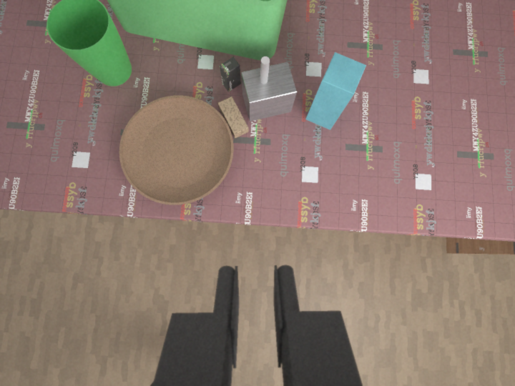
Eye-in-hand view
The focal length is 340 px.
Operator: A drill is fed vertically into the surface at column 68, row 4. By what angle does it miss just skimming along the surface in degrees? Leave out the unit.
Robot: 2
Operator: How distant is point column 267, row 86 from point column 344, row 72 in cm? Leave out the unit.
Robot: 10.8
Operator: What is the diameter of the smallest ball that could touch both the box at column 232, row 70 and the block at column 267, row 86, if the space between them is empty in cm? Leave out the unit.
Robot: 1.6
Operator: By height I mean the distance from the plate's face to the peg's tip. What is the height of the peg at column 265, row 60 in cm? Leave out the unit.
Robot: 5.0
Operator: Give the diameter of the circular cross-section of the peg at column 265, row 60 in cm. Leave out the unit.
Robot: 1.1
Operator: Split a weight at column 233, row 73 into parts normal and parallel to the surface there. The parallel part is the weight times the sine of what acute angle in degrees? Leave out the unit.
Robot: 89
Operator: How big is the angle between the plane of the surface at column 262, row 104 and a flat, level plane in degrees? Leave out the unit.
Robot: 90
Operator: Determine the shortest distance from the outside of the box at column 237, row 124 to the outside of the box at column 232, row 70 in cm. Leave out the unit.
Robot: 1.7
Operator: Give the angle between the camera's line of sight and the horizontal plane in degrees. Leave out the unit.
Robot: 80
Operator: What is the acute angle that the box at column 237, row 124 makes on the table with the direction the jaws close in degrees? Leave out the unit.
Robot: 64
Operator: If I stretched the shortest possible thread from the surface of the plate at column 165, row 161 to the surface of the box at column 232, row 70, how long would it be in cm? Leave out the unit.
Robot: 4.0
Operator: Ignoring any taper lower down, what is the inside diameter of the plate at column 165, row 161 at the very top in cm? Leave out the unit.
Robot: 16.2
